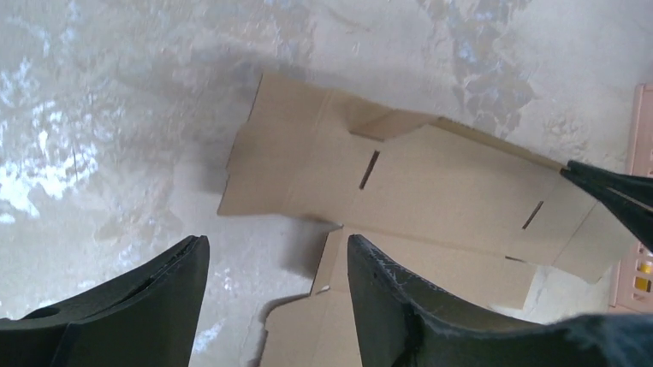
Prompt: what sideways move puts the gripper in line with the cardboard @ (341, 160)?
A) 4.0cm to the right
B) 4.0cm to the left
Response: A)

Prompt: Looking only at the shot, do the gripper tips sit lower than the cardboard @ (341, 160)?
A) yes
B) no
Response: A)

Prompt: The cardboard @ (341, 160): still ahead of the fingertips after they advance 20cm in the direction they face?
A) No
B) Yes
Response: A)

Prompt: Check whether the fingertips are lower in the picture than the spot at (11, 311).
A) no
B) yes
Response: A)

